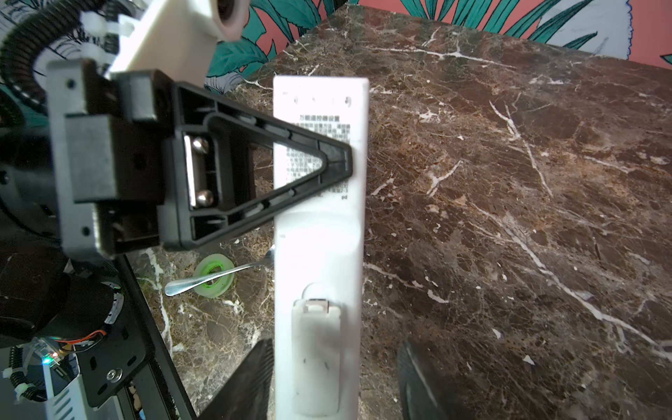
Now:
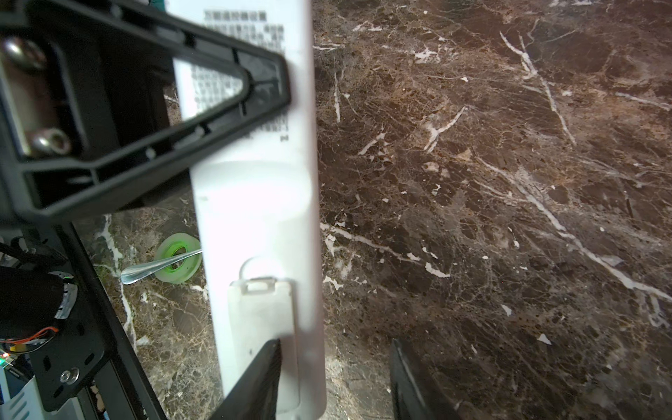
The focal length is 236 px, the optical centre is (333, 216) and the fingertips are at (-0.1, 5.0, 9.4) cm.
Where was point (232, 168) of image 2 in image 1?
[305, 216]
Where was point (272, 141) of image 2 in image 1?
[335, 199]
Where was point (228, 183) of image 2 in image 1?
[301, 226]
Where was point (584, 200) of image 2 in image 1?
[560, 243]
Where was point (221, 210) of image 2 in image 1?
[295, 245]
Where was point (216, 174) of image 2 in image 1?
[293, 219]
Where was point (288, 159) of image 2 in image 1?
[345, 212]
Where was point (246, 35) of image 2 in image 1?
[325, 130]
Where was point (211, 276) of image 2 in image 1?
[278, 296]
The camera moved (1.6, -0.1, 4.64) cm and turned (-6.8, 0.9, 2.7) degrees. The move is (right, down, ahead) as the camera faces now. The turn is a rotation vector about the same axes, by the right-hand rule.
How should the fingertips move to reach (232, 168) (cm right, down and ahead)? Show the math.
In image 1: (305, 216)
Lens distortion: small
Corrected for the turn = (305, 216) rotated by (6.8, -0.9, -2.7) degrees = (300, 189)
Disparity in x = 300 - 232 = 68 px
Pixels from centre = 300 - 333 = -33 px
Depth = (focal length * move right - pixels from centre * move ahead) / disparity = (236 * 1.6 - (-33) * 4.64) / 68 = (377.6 - (-153.12)) / 68 = 530.72 / 68 = 7.8 cm
Right of the camera = (x - centre x) * depth / focal length = (232 - 333) * 7.8 / 236 = -3.3 cm
Down from the camera = (y - centre y) * depth / focal length = (168 - 216) * 7.8 / 236 = -1.6 cm
From the fingertips = (right, down, depth) - fingertips = (-3.3, -1.6, 7.8) - (-0.1, 5.0, 9.4) = (-3.2, -6.6, -1.6) cm
Between the fingers? no
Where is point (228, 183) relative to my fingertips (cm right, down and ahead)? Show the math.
In image 1: (301, 226)
Lens distortion: small
Corrected for the turn = (301, 226) rotated by (6.8, -0.9, -2.7) degrees = (297, 200)
Disparity in x = 297 - 228 = 69 px
Pixels from centre = 297 - 333 = -36 px
Depth = (focal length * move right - pixels from centre * move ahead) / disparity = (236 * 1.6 - (-36) * 4.64) / 69 = (377.6 - (-167.04)) / 69 = 544.64 / 69 = 7.9 cm
Right of the camera = (x - centre x) * depth / focal length = (228 - 333) * 7.9 / 236 = -3.5 cm
Down from the camera = (y - centre y) * depth / focal length = (183 - 216) * 7.9 / 236 = -1.1 cm
From the fingertips = (right, down, depth) - fingertips = (-3.5, -1.1, 7.9) - (-0.1, 5.0, 9.4) = (-3.4, -6.1, -1.5) cm
Between the fingers? no
